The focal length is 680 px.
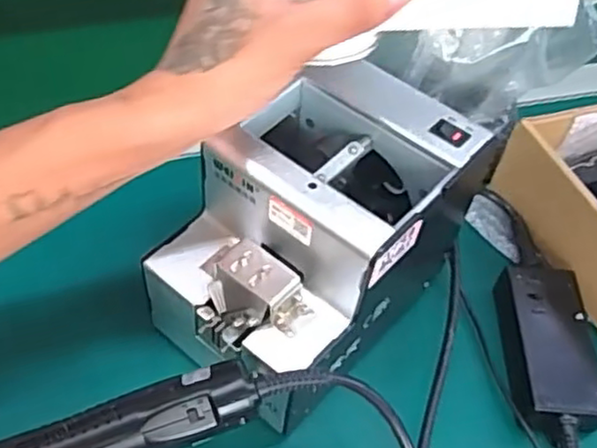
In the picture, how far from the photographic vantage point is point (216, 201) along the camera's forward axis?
435 mm

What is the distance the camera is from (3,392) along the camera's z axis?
1.420 ft

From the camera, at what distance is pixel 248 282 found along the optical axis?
0.382m

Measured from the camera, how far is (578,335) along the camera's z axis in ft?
1.548

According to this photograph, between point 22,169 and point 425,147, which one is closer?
point 22,169

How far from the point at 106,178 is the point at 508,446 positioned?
0.305 metres

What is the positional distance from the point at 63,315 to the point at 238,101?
9.00 inches

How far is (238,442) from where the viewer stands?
0.423 m

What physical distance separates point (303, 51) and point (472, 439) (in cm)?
27.0

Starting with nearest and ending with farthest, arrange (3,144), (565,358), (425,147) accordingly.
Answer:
(3,144) → (425,147) → (565,358)

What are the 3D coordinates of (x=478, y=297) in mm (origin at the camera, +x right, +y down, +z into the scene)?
(136, 58, 531)

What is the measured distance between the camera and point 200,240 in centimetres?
42.7

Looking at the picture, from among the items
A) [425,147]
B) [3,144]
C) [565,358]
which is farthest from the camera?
[565,358]

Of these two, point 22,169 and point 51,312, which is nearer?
point 22,169

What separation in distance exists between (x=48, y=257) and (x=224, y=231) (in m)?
0.159

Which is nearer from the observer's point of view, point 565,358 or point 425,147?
point 425,147

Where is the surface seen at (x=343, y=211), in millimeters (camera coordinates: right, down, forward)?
(23, -5, 366)

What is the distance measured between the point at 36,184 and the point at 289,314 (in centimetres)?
15.7

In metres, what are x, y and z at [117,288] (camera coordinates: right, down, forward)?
(-0.134, 0.048, 0.488)

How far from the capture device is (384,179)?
444 mm

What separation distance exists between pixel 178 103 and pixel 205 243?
112 millimetres

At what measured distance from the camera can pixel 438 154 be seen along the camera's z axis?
15.83 inches

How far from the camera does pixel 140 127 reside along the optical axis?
33.9 centimetres
